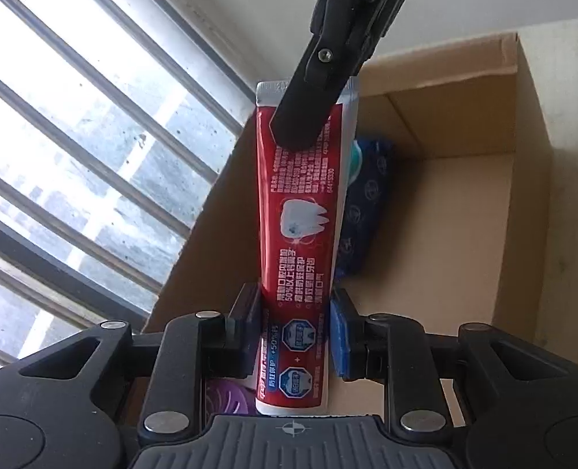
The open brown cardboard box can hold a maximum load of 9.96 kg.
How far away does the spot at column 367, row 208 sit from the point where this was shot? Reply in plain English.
Estimated at 31.0 centimeters.
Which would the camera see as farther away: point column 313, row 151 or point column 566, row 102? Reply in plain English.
Point column 566, row 102 is the farther one.
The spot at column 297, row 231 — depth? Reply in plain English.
13.0 centimeters or so.
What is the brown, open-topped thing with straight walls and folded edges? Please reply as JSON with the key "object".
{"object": "cardboard box"}
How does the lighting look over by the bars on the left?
Bright, like daylight
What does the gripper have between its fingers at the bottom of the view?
It is holding a shiny packet that is mostly red with white ends.
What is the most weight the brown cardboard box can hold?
The cardboard box can hold at most 9.96 kg.
